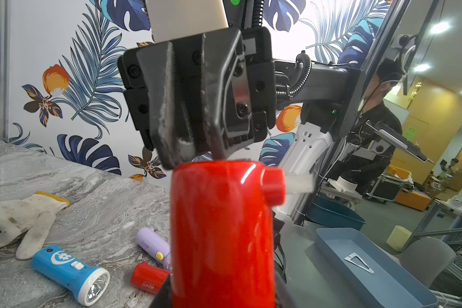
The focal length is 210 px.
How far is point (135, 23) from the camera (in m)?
0.604
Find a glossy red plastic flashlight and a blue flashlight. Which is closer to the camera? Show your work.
Glossy red plastic flashlight: at (224, 194), depth ≈ 6.1 cm
Blue flashlight: at (82, 278), depth ≈ 30.6 cm
Depths: 6.1 < 30.6
Closer: glossy red plastic flashlight
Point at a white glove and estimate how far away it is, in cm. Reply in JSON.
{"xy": [18, 216], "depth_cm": 38.2}
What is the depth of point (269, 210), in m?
0.070
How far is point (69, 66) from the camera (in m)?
0.637
